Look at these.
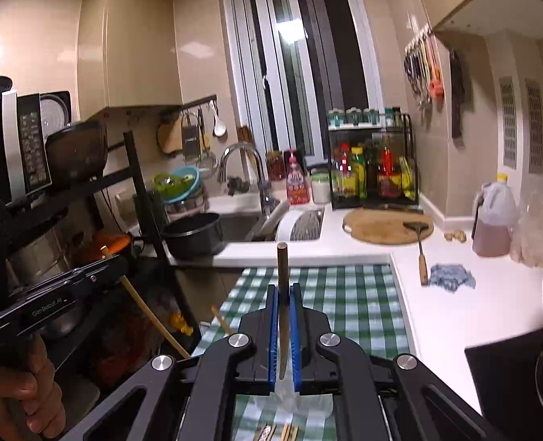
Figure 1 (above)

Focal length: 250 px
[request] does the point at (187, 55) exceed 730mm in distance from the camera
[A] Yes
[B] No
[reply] [A]
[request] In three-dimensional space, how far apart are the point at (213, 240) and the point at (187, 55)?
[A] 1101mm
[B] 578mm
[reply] [A]
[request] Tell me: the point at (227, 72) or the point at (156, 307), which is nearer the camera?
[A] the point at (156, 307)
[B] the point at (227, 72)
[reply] [A]
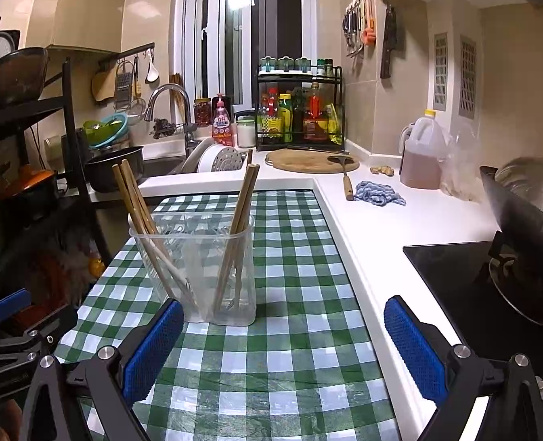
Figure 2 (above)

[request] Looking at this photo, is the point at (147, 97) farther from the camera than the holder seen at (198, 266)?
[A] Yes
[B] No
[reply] [A]
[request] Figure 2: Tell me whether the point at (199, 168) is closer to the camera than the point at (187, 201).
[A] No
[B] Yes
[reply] [A]
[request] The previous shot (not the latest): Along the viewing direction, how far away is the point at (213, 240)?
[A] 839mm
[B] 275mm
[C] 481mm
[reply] [A]
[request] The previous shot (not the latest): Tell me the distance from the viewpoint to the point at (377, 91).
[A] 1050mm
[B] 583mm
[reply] [A]
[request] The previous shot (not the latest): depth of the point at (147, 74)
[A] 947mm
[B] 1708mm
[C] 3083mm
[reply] [A]
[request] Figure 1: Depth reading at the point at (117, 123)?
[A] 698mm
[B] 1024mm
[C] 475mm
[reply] [B]
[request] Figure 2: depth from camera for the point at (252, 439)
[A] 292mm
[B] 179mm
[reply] [B]
